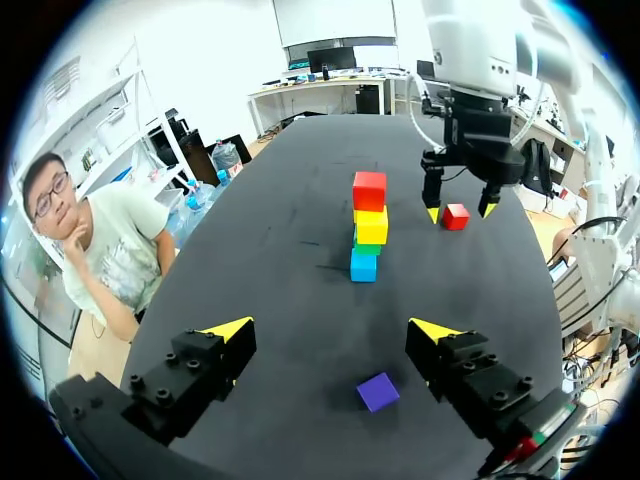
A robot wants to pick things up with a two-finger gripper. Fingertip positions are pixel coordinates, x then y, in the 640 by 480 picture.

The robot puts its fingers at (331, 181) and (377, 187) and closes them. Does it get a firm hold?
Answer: No

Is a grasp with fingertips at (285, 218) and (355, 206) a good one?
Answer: No

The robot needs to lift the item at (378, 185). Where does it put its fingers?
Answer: [[343, 209], [396, 210]]

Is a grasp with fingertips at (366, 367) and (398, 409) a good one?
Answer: Yes

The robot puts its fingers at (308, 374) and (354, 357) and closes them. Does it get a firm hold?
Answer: No

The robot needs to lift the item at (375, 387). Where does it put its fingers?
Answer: [[353, 404], [398, 379]]

